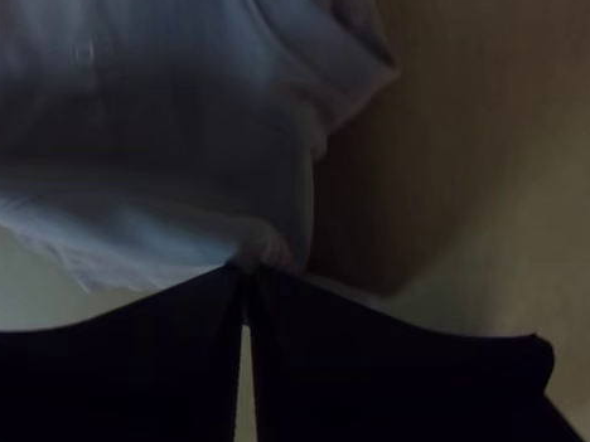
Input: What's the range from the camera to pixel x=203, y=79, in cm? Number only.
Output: 17.2
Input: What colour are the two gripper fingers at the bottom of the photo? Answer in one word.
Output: Black
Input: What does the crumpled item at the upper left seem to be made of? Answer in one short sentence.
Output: It seems to be made of fabric.
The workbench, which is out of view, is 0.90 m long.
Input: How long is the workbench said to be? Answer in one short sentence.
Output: The workbench is said to be 0.90 m long.
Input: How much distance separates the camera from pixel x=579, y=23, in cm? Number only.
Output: 14.2
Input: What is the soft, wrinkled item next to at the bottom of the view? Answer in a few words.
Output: The tips of the gripper
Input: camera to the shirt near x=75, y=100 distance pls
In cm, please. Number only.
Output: 19.1
